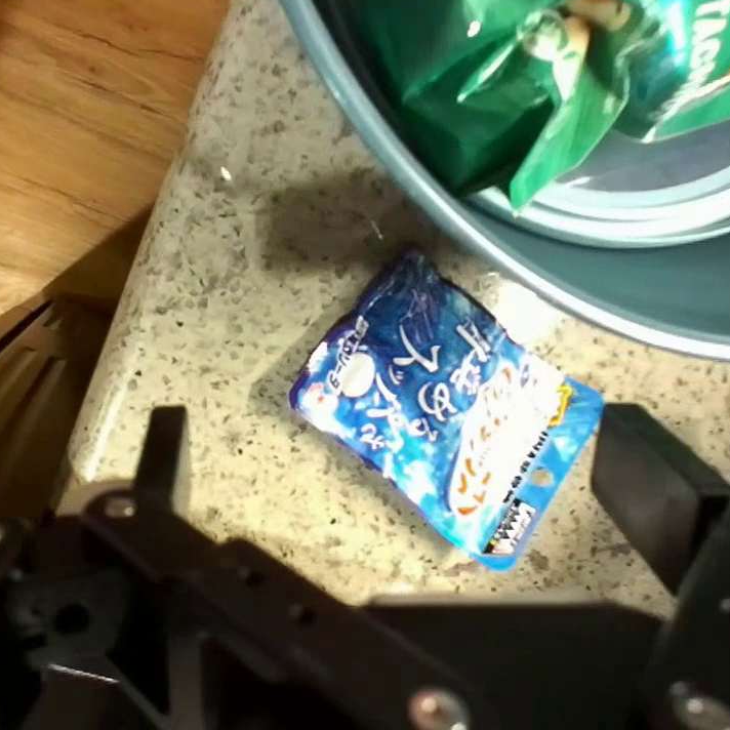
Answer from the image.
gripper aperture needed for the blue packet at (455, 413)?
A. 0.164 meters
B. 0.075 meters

B

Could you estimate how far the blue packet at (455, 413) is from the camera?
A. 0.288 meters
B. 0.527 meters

A

